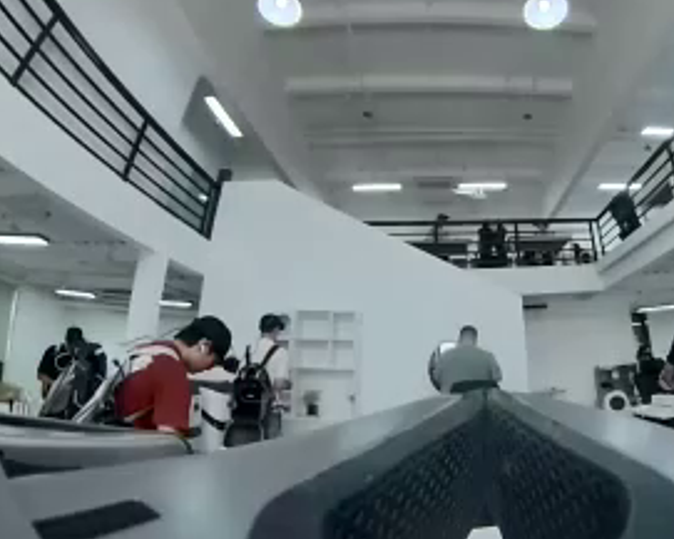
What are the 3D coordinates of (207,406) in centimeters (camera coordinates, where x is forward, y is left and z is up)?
(395.0, 133.1, -134.9)

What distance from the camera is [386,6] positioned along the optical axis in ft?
16.055

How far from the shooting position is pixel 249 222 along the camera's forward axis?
5.097 m

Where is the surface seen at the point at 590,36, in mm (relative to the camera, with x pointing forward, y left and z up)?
(4322, -3799, 3808)

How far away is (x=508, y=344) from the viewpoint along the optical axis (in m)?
3.915

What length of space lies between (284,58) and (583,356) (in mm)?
7412

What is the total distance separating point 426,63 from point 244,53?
297.4 centimetres

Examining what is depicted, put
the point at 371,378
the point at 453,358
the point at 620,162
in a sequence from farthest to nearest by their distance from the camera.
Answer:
1. the point at 620,162
2. the point at 371,378
3. the point at 453,358

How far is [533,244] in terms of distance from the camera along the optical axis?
580.1 centimetres

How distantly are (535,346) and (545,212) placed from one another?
151.89 inches

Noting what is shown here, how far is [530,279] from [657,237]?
7.438ft

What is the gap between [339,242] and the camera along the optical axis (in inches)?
182.85

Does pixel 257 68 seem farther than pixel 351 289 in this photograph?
Yes

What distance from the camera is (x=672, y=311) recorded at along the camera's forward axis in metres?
5.502

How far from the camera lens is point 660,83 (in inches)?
168.22

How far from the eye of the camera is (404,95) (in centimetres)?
648.5

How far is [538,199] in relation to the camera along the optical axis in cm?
846.3

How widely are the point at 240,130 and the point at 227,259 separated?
2801mm

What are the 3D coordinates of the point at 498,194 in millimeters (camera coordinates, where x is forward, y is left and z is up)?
(8805, -4009, 1880)

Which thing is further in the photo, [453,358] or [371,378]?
[371,378]

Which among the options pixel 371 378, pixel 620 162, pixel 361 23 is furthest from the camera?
pixel 620 162

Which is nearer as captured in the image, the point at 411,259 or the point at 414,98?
the point at 411,259

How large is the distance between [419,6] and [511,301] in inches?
178.04
